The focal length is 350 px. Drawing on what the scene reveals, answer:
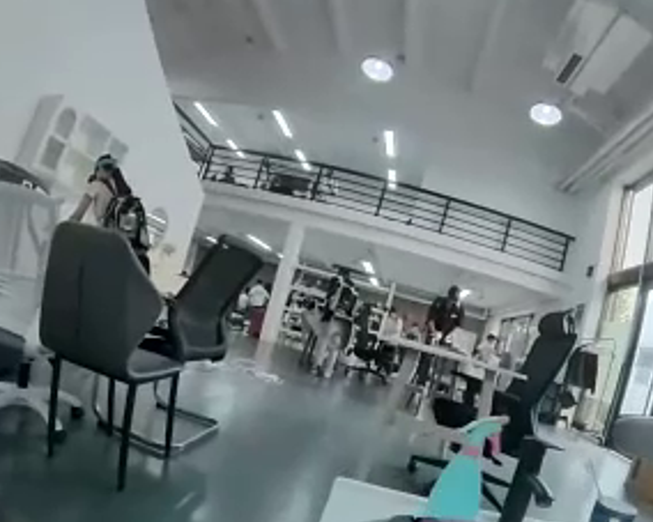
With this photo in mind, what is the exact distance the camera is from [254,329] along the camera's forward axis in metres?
6.206

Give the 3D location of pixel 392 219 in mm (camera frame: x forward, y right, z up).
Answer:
(6105, 1110, 737)

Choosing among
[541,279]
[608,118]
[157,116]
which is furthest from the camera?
[541,279]

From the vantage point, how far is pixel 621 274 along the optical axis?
4055mm

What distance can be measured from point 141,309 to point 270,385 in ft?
7.386

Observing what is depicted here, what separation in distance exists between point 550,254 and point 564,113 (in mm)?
2527

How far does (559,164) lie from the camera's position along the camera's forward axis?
237.14 inches

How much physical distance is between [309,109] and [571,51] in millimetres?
4704

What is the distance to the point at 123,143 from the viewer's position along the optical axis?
135.77 inches

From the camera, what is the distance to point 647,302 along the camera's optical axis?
11.018 ft

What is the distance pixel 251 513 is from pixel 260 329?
17.071 feet

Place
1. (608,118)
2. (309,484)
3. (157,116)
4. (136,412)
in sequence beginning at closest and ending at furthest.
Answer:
(309,484)
(136,412)
(157,116)
(608,118)

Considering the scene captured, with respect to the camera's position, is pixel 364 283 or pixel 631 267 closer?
pixel 631 267

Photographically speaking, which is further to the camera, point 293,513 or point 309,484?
point 309,484

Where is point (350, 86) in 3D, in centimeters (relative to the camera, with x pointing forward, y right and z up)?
(672.9, 35.9, 335.8)

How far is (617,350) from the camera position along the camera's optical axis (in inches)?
141.36

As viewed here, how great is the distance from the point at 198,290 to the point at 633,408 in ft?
15.364

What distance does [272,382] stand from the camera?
3164mm

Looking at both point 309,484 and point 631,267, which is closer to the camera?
point 309,484

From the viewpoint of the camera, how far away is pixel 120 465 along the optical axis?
0.978 metres

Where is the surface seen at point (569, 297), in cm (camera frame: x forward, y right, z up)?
(511.2, 414.5, -45.2)

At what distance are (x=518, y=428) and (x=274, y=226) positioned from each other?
589.8cm

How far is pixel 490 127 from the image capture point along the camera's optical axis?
20.579 feet
